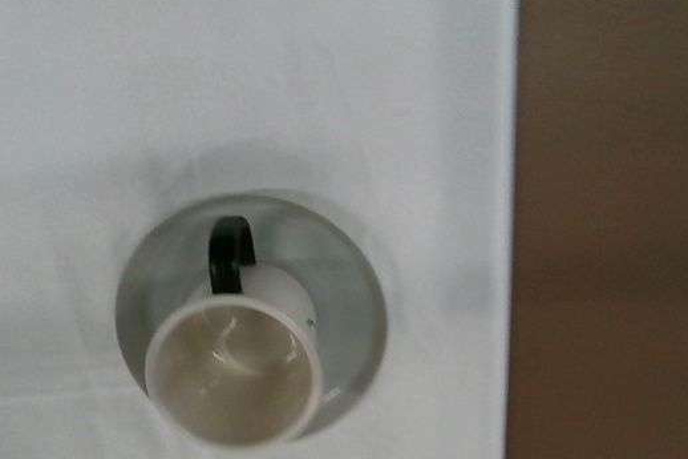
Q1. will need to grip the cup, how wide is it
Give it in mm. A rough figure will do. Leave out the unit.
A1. 85

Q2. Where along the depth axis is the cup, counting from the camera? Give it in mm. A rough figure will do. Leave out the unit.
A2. 366

